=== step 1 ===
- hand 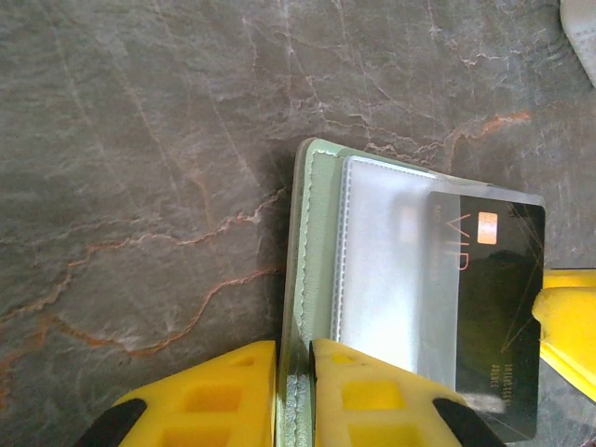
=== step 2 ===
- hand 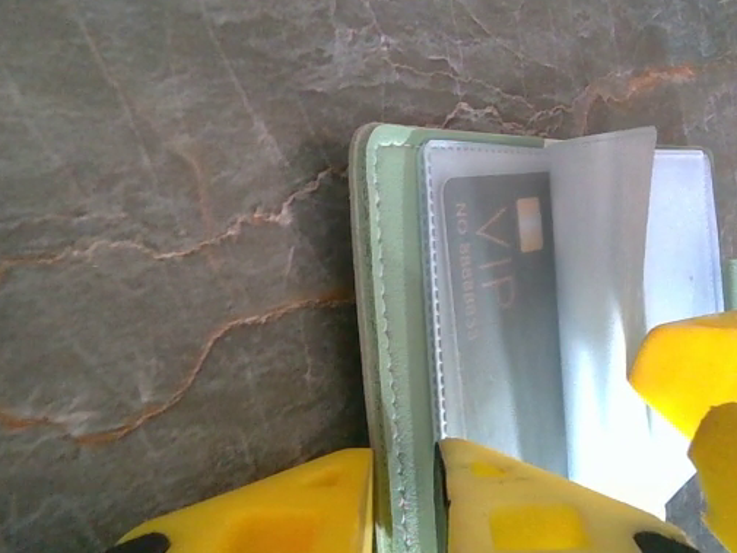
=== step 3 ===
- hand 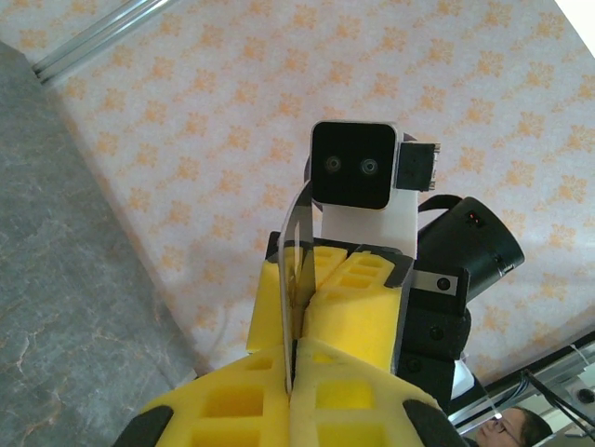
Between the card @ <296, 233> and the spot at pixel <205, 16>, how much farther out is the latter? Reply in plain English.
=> 66.8 centimeters behind.
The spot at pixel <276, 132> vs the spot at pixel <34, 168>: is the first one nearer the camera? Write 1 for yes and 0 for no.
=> 0
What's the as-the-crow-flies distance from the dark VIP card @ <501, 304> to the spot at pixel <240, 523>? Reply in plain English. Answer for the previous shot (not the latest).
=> Straight line: 6.0 centimeters.
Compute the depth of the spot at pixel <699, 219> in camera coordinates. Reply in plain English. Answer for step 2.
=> About 16.8 centimeters from the camera.
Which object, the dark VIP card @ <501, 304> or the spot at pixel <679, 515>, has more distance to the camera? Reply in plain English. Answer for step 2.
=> The more distant is the spot at pixel <679, 515>.
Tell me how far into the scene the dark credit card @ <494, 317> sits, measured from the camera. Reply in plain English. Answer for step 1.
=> Estimated at 12.6 centimeters.
